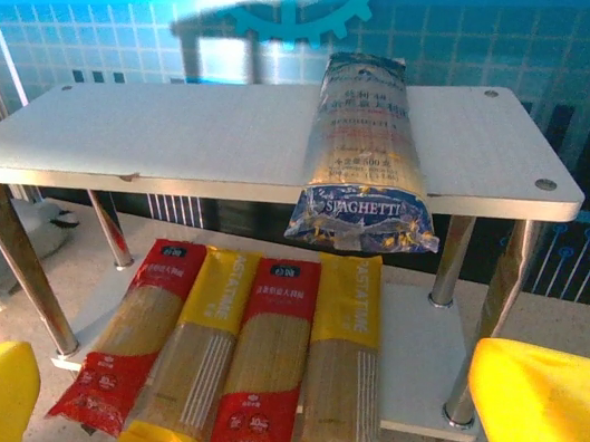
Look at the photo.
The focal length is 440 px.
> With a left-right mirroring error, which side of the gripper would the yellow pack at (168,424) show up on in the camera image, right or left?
right
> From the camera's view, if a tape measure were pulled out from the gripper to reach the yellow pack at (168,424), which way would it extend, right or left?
left
